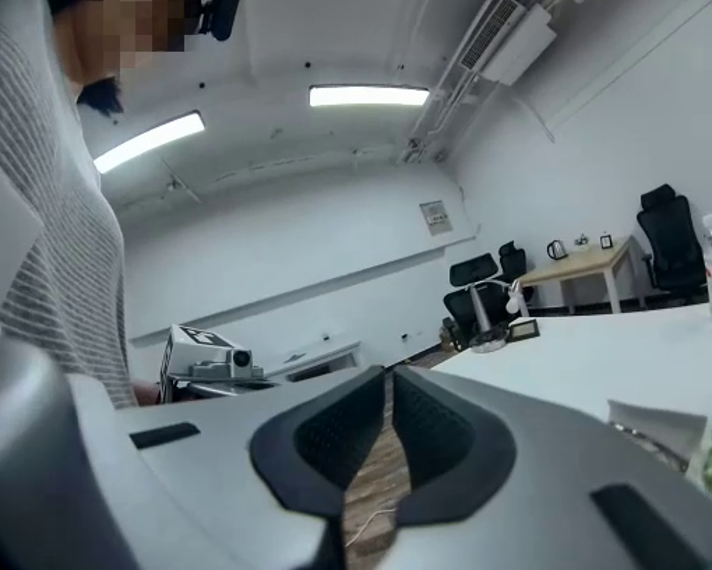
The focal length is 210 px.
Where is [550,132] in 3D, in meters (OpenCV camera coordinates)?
(2.145, -1.676, 1.395)

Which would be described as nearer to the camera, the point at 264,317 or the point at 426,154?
the point at 264,317

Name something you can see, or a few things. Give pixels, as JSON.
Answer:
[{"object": "case", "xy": [652, 424]}]

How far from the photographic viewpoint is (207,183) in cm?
232.3

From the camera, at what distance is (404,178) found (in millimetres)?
3111

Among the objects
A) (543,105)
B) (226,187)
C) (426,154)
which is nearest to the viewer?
(543,105)

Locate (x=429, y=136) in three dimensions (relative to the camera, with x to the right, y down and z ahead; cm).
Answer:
(103.3, -216.9, 252.2)

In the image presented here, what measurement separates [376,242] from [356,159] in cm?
118.1

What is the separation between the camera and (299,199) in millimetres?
2809

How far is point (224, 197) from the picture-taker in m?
2.63

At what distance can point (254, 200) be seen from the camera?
270.8cm

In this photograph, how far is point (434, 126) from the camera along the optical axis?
239.0 cm

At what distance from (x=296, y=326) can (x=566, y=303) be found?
3522 mm

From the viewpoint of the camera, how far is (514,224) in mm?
2402

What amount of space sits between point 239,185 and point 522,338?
11.111ft

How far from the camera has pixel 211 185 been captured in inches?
94.81

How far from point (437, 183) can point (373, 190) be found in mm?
1206

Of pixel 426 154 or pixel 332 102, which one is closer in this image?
pixel 332 102
